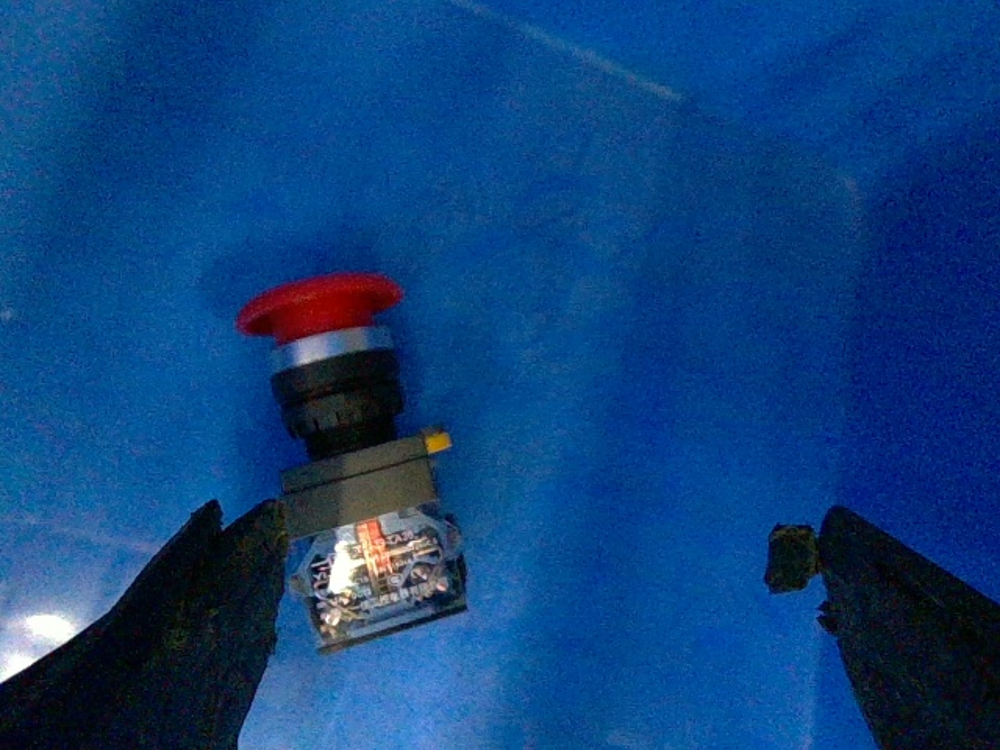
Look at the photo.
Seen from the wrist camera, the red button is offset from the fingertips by 40 millimetres to the left.
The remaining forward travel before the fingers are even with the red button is 34 millimetres.
